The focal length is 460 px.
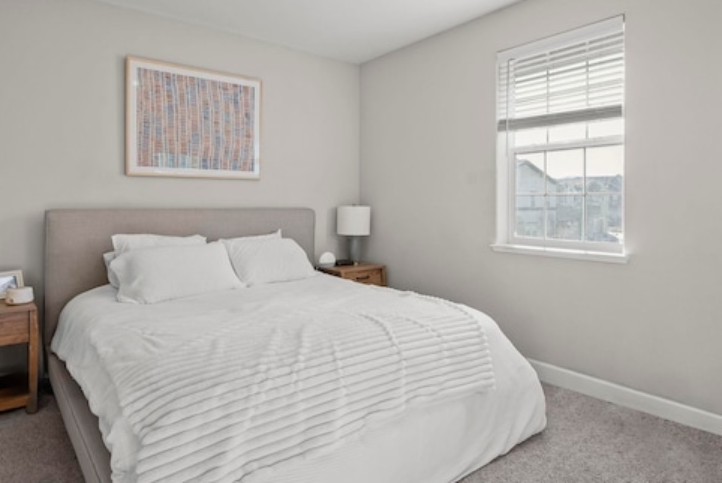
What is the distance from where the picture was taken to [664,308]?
8.74ft

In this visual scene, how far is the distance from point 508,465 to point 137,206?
2.88m

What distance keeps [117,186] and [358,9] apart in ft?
7.08

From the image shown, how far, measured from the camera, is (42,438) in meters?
2.27

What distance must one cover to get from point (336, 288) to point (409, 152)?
164cm

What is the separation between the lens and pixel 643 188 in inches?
106

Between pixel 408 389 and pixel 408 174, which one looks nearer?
pixel 408 389

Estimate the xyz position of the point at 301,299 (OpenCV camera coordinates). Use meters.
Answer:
(-0.35, 0.33, 2.63)

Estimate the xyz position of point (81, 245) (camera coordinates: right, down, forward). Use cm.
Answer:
(-185, 2, 294)

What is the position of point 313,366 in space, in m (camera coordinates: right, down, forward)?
(-0.17, 0.44, 1.63)

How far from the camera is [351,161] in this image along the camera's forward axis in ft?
14.9

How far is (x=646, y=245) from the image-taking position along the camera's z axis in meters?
2.71

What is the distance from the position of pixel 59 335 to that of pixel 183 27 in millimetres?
2369

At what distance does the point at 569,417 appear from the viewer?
2659 millimetres

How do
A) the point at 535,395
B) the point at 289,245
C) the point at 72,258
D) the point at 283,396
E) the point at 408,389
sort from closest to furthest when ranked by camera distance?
the point at 283,396 → the point at 408,389 → the point at 535,395 → the point at 72,258 → the point at 289,245

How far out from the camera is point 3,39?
2720 mm

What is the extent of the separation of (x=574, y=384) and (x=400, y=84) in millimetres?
2756

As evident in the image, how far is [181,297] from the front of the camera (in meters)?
2.69

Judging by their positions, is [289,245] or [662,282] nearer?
[662,282]

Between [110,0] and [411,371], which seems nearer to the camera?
[411,371]

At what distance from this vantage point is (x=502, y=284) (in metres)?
3.42

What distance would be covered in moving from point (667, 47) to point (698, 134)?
1.70 feet

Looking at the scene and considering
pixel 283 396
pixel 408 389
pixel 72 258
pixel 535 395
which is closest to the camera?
pixel 283 396
